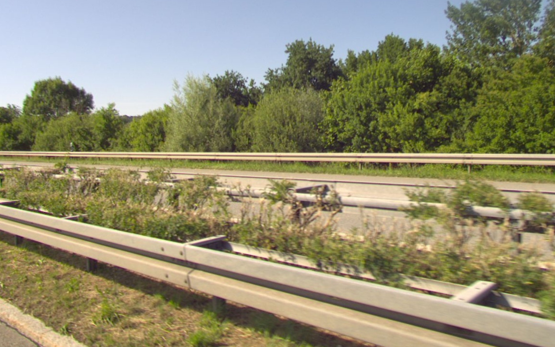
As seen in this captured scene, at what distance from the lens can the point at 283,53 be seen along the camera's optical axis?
42.8 metres

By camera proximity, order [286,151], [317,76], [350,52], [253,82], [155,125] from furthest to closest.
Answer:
[253,82] → [350,52] → [317,76] → [155,125] → [286,151]

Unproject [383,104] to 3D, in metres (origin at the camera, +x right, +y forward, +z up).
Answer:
(4.57, 20.61, 2.93)

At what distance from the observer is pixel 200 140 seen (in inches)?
1061

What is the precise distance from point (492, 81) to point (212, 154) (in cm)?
1479

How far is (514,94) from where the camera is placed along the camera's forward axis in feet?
56.7

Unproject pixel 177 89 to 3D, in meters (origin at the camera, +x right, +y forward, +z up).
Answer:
(-5.93, 28.33, 4.85)

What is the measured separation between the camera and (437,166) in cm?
1893

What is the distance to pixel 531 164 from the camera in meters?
13.9

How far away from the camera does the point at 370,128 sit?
2107 centimetres

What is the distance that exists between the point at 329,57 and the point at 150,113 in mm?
15032

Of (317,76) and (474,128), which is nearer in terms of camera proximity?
(474,128)

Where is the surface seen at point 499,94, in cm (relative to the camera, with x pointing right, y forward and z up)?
(838, 1799, 292)

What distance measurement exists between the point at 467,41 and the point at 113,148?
1109 inches

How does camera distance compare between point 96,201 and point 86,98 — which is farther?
point 86,98

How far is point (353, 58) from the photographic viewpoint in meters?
50.1

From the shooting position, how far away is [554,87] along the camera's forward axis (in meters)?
16.2

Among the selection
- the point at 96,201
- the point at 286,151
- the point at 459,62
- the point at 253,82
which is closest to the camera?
the point at 96,201

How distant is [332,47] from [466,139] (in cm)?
2352

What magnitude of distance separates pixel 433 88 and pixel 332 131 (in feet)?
15.9

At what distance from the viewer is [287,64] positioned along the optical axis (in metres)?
44.0

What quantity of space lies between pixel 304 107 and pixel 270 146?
2601 mm
